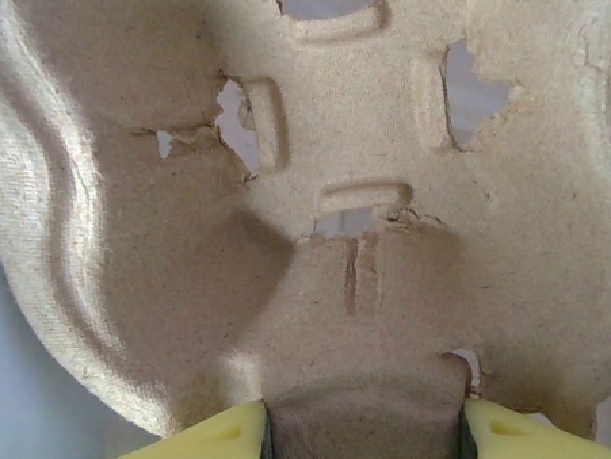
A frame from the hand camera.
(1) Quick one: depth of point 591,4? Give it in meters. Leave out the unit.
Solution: 0.068
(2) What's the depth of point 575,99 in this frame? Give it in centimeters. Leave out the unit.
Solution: 7.5
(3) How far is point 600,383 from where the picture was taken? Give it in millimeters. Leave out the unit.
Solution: 86
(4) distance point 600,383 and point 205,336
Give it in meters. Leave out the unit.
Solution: 0.070
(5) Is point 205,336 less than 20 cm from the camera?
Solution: yes
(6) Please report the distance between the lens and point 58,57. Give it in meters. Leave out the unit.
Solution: 0.082
